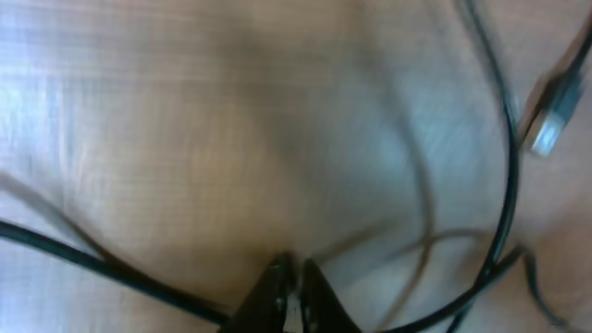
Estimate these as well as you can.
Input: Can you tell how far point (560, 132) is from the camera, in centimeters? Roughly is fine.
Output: 13
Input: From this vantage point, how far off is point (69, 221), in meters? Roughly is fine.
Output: 0.07
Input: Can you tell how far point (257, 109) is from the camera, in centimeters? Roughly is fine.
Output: 8
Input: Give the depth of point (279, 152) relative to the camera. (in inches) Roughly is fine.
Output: 4
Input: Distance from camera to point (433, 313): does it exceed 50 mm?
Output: yes
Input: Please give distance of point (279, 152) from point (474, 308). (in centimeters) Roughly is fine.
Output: 12
